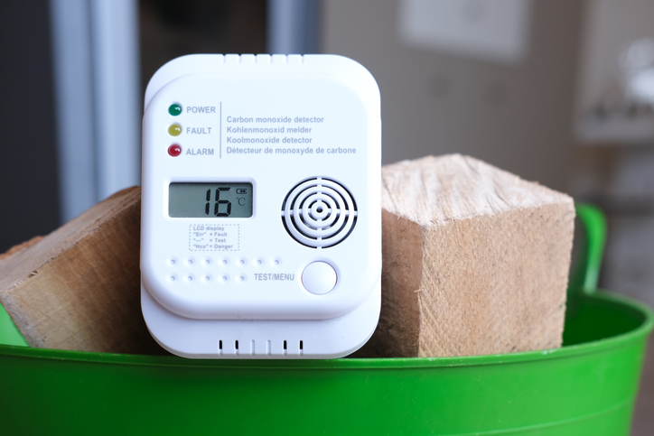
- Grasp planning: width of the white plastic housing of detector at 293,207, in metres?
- Looks like 0.093 m.
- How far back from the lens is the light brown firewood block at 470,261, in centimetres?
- I'd say 34.4 cm.
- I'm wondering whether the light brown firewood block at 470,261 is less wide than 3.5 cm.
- no
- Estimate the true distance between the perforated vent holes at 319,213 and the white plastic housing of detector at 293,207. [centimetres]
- Close to 1.2 cm.
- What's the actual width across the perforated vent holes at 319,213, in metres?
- Maybe 0.029 m.
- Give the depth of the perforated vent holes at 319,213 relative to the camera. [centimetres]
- Roughly 30.6 cm from the viewpoint.
